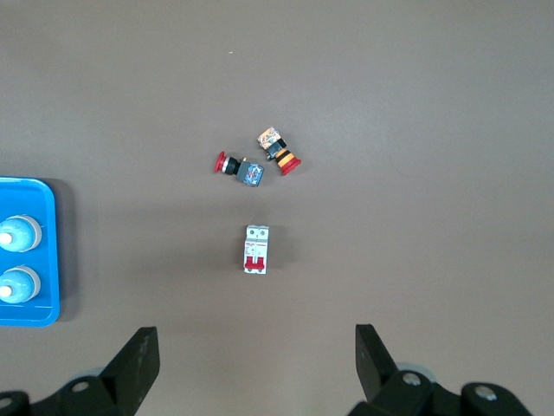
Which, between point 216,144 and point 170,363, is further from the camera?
point 170,363

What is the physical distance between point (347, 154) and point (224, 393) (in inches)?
19.76

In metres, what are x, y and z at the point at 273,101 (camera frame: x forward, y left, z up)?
(0.562, 0.010, 0.180)

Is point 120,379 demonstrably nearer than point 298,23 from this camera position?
Yes

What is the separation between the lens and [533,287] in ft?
1.996

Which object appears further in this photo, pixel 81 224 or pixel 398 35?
pixel 81 224

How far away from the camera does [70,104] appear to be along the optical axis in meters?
0.563

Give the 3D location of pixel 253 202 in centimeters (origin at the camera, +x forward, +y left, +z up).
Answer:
(58.7, 4.5, 1.2)

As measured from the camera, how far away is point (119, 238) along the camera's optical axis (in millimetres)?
596

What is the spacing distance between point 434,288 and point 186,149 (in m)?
0.507

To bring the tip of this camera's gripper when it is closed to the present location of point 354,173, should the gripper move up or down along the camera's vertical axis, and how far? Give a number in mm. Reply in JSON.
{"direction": "up", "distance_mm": 121}

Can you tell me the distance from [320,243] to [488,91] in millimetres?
383

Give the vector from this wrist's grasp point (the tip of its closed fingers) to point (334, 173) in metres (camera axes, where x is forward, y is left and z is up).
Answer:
(0.416, -0.107, 0.121)

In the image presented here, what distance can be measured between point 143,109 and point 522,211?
2.246 feet

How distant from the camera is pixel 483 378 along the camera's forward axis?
2.079ft

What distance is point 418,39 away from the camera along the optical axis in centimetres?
54.8

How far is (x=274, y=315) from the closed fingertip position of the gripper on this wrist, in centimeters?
47.3

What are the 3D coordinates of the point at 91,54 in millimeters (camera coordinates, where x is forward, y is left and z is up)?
(552, 312, 258)

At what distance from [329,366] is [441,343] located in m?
0.214

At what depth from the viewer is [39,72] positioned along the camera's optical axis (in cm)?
55.6

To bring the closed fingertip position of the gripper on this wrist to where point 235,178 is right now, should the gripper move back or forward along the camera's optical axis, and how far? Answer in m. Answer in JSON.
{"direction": "forward", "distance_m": 0.417}

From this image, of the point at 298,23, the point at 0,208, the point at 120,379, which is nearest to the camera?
the point at 120,379

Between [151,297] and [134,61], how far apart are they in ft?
1.349

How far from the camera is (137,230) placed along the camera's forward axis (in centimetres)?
59.4

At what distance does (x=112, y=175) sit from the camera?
580mm

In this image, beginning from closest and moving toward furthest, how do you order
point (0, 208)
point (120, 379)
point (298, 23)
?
point (120, 379) → point (298, 23) → point (0, 208)

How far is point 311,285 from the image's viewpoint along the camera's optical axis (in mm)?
608
